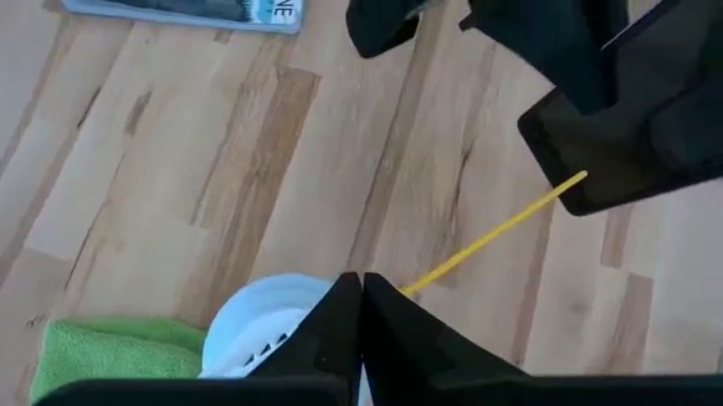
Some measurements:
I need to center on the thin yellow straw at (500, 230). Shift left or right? Right
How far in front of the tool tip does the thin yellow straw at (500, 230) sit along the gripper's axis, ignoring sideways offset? Around 7.1 inches
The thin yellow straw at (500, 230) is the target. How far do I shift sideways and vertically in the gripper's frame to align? Right 4.8 inches, then down 2.1 inches
